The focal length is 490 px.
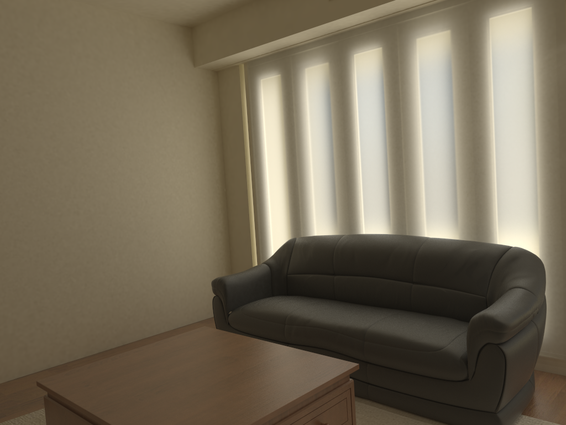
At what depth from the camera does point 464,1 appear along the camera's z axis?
134 inches

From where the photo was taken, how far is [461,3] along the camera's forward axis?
3422 millimetres

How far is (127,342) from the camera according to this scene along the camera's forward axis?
447cm

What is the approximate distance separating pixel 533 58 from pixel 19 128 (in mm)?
3727

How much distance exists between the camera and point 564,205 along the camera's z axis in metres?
3.10

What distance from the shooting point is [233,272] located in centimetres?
536

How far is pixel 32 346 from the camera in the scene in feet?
12.7

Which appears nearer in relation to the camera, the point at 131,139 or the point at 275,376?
the point at 275,376

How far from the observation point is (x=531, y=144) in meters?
3.20

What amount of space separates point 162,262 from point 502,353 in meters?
3.23

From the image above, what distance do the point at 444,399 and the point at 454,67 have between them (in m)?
2.24

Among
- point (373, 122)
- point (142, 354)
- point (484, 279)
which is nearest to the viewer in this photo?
point (142, 354)

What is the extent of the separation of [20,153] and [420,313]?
10.5ft

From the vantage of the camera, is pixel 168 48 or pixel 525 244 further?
pixel 168 48

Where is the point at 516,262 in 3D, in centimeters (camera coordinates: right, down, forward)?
(145, 31, 304)

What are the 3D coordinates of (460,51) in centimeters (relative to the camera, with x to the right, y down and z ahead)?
(125, -113, 346)

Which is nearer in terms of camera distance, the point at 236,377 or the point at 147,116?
the point at 236,377

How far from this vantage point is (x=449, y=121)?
3.56 metres

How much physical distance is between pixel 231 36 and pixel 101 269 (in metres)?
2.45

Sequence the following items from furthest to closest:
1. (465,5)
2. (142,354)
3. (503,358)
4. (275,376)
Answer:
(465,5) > (142,354) > (503,358) > (275,376)

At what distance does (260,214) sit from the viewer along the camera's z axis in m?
4.97

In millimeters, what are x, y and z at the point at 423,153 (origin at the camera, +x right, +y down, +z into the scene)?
(1062, -450, 3716)

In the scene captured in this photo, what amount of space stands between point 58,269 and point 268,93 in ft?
8.07
